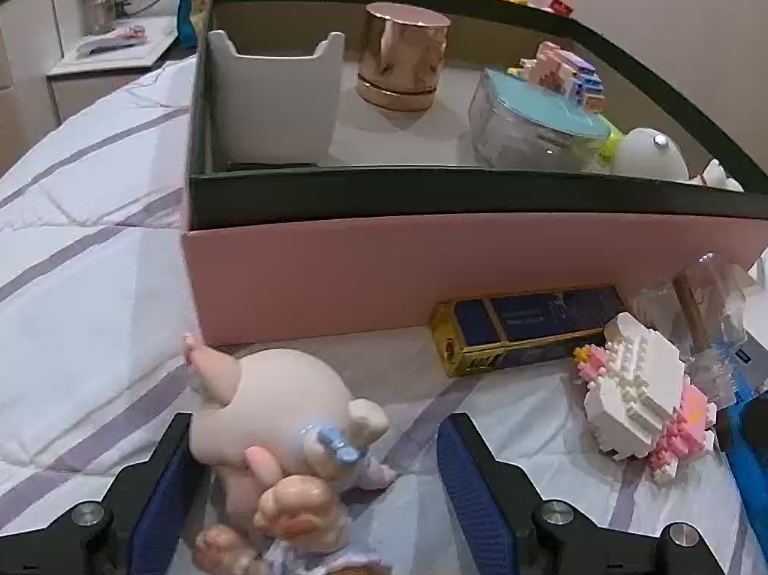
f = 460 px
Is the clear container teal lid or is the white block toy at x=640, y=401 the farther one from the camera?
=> clear container teal lid
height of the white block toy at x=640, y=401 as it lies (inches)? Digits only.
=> 0.9
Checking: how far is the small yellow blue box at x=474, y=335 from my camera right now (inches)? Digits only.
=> 5.1
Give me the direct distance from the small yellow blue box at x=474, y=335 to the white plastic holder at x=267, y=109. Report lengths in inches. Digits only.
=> 4.3
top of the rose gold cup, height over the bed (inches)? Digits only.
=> 2.1
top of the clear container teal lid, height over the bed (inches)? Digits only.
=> 1.6
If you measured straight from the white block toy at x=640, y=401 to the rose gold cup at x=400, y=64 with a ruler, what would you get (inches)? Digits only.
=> 7.5
